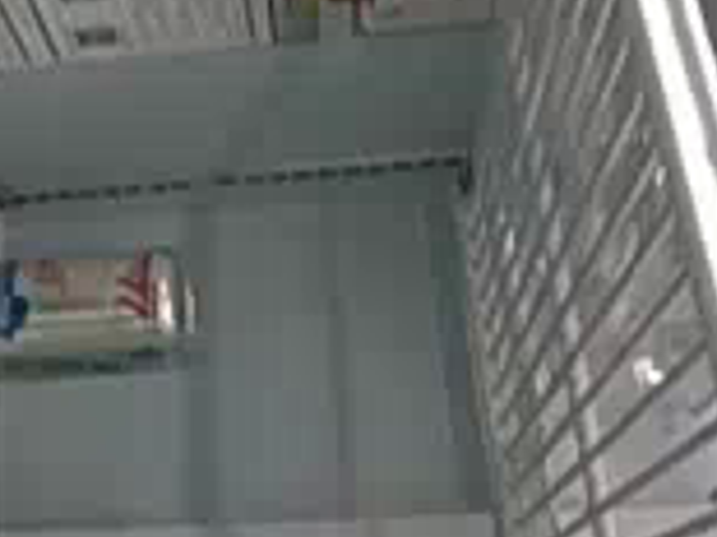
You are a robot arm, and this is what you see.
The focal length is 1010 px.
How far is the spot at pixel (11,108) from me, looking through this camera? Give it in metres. 0.485
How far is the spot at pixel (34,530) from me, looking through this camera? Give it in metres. 0.536
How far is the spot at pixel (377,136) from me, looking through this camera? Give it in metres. 0.549
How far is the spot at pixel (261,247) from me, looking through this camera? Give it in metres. 0.604
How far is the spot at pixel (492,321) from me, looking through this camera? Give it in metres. 0.548
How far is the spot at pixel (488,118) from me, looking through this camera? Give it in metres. 0.499
